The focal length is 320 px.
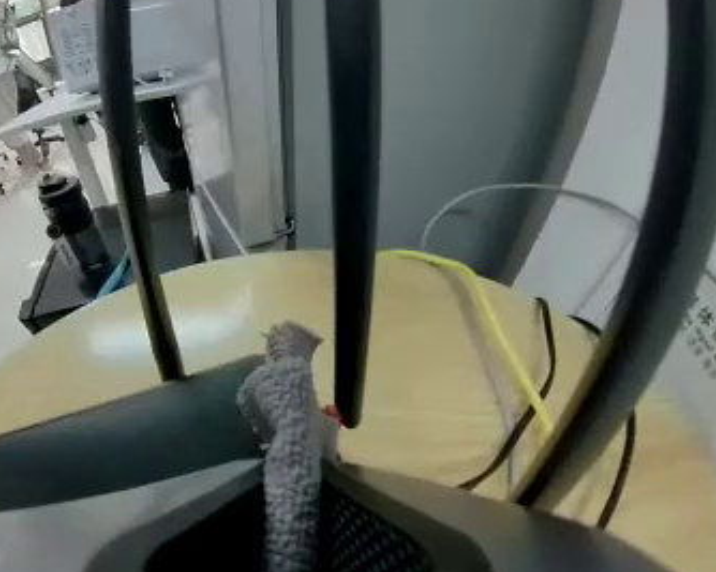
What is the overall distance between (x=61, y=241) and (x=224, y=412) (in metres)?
0.641

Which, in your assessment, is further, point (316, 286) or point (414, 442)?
point (316, 286)

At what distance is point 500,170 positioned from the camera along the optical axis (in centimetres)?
50.0

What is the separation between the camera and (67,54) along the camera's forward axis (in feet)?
1.872

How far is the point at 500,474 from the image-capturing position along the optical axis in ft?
0.516

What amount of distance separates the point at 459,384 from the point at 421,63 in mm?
310

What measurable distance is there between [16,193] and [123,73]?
12.445 ft

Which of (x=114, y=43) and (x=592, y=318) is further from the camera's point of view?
(x=592, y=318)

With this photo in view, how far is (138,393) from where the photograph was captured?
0.118 metres

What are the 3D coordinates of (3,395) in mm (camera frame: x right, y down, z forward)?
(-235, 73, 131)

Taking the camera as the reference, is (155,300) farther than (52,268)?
No

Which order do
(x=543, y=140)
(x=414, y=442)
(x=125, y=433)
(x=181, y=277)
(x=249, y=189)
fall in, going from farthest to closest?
1. (x=543, y=140)
2. (x=249, y=189)
3. (x=181, y=277)
4. (x=414, y=442)
5. (x=125, y=433)

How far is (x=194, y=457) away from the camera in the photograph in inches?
4.07

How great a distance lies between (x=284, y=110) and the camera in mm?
266

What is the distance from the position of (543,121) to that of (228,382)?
1.929 feet

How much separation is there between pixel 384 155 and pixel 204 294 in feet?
0.817

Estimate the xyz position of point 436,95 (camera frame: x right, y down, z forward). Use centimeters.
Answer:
(9.4, -21.4, 34.5)

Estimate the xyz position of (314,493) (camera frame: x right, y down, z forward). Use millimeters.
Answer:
(-11, 60, 83)

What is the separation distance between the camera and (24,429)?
3.55 inches

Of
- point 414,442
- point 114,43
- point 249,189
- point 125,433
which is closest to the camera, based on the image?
point 114,43

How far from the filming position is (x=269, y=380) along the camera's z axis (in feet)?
0.330

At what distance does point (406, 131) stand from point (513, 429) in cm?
31.3

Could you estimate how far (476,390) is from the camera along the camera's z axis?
19.7 cm
